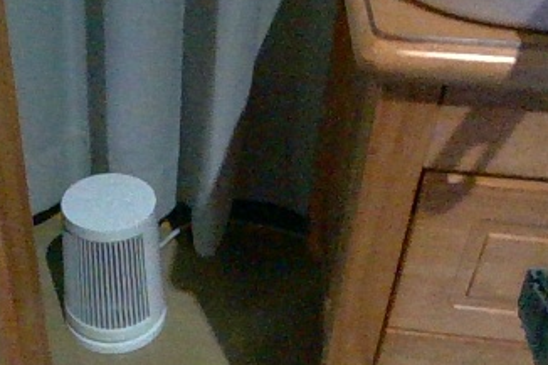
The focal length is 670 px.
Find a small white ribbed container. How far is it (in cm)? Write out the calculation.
Location: (113, 280)
Opposite edges: (110, 173), (116, 352)
Span in pixels = √((116 - 110)² + (352 - 173)²) = 179 px
Actual span ≈ 21.9 cm
Distance from the camera = focal length · actual span / span in pixels = 670 · 21.9 / 179 = 82.0 cm
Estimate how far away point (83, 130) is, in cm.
94.6
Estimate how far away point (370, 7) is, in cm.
43.6
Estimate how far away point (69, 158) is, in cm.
95.2
